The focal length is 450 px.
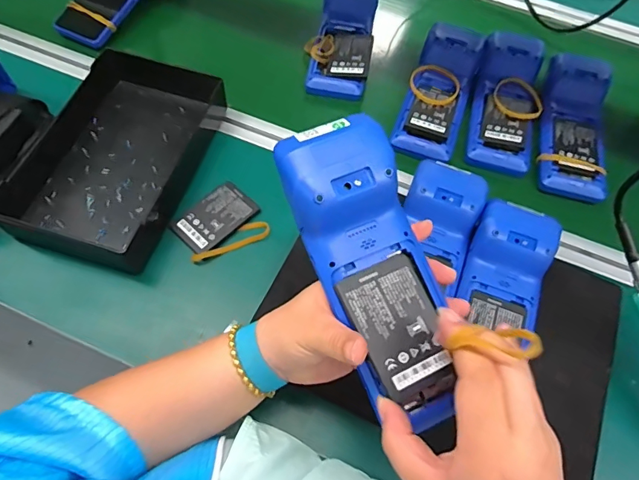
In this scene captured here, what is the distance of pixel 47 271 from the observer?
0.51 meters

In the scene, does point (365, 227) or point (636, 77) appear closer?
point (365, 227)

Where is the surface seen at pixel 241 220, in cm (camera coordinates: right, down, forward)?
(-9.0, -2.2, 51.6)

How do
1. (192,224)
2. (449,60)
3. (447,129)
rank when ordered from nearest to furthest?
(192,224)
(447,129)
(449,60)

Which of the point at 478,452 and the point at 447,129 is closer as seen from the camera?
the point at 478,452

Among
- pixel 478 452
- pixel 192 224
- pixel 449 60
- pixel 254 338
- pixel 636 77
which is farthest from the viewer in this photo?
pixel 636 77

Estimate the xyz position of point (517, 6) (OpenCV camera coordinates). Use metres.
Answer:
(0.324, -0.382, 0.736)

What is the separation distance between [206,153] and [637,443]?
564 millimetres

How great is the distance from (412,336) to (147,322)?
13.34 inches

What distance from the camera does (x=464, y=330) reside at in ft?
0.86

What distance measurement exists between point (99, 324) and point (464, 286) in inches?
16.02

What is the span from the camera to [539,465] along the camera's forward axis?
0.24 meters

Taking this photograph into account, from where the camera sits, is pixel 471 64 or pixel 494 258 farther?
pixel 471 64

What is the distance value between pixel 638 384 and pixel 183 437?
0.45 meters

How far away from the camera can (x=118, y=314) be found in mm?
519

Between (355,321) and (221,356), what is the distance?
0.12m

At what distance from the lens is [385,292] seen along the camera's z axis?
0.32 meters

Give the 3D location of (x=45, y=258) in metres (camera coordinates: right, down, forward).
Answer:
(-0.315, 0.021, 0.517)

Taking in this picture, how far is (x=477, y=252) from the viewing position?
18.89 inches

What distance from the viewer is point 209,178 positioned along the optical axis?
57.0cm

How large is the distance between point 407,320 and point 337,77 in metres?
0.41

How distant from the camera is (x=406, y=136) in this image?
1.894ft

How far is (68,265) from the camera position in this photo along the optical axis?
524 mm
